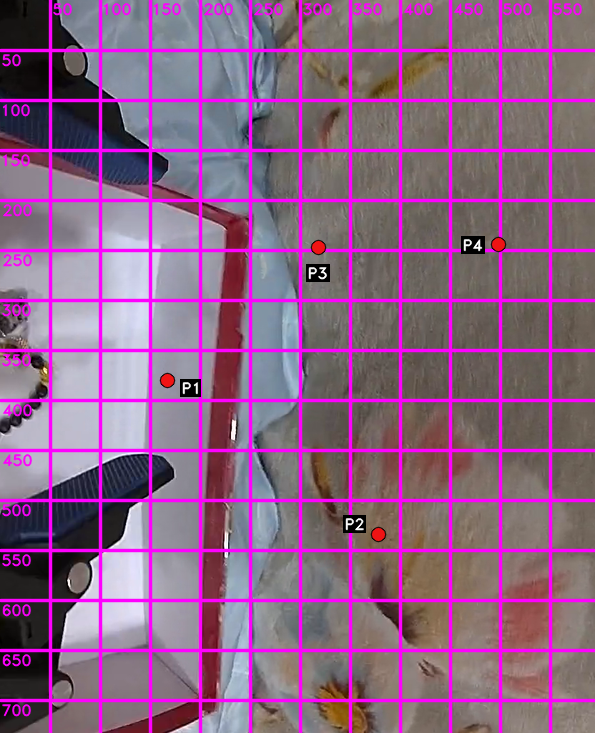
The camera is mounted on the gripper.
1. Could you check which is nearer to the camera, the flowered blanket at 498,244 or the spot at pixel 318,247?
flowered blanket at 498,244
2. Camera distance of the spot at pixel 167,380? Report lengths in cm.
26.4
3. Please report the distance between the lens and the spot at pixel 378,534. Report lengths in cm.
26.7
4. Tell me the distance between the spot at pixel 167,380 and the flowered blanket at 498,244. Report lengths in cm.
20.8
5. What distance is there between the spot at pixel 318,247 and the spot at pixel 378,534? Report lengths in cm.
20.3
